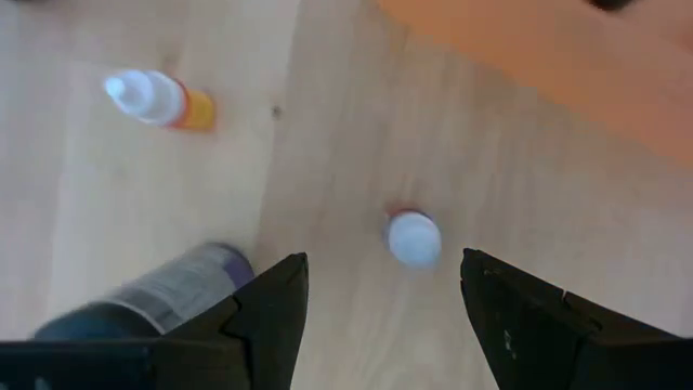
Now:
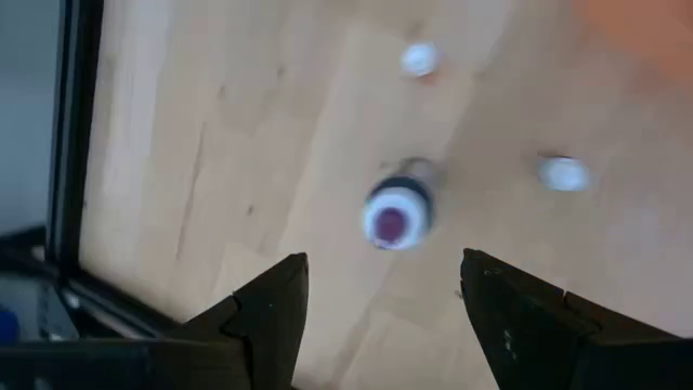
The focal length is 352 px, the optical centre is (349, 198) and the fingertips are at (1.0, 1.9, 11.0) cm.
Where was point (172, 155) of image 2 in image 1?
out of view
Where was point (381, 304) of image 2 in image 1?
out of view
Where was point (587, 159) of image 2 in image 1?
[442, 218]
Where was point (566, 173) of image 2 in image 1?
[421, 236]
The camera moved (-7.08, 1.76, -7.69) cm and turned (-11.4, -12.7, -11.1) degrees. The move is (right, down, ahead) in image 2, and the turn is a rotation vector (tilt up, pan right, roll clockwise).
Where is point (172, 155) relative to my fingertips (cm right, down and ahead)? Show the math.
Match in image 1: out of view, so can't triangulate
Depth by eye ≈ 31.2 cm
Right of the camera = (x - centre x) * depth / focal length = (172 - 349) * 31.2 / 352 = -15.7 cm
Down from the camera = (y - centre y) * depth / focal length = (155 - 198) * 31.2 / 352 = -3.8 cm
Offset = (right, down, depth) - fingertips = (-15.7, -3.8, 31.2) - (1.0, 1.9, 11.0) = (-16.7, -5.7, 20.2) cm
Between the fingers? no
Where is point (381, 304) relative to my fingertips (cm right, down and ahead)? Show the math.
Match in image 1: out of view, so can't triangulate
Depth by eye ≈ 29.0 cm
Right of the camera = (x - centre x) * depth / focal length = (381 - 349) * 29.0 / 352 = 2.6 cm
Down from the camera = (y - centre y) * depth / focal length = (304 - 198) * 29.0 / 352 = 8.7 cm
Offset = (right, down, depth) - fingertips = (2.6, 8.7, 29.0) - (1.0, 1.9, 11.0) = (1.6, 6.8, 18.0) cm
Between the fingers? no
